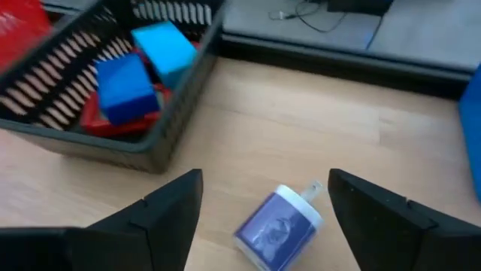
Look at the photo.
The lateral shift required before the jaws line up with the small purple-and-white clip is 0.7 centimeters to the right.
Relative to where the gripper currently aims, the black bin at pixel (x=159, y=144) lies 5.1 centimeters to the left and 0.9 centimeters up.
The gripper's vertical error to the small purple-and-white clip, expressed in its own frame, is 2.1 centimeters down.
